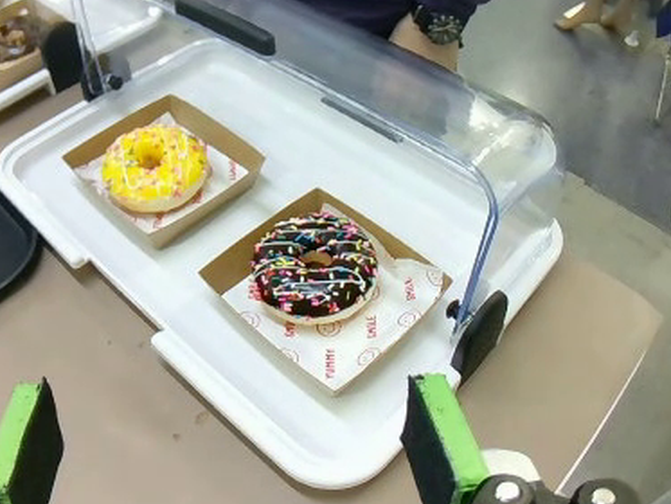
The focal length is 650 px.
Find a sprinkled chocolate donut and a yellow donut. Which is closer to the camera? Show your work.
Sprinkled chocolate donut: pixel (313, 265), depth ≈ 46.9 cm
Yellow donut: pixel (157, 170), depth ≈ 55.5 cm
Compare the depths: 46.9 < 55.5
Closer to the camera: sprinkled chocolate donut
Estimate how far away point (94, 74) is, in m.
0.631
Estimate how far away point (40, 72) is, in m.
0.693
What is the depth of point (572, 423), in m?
0.406
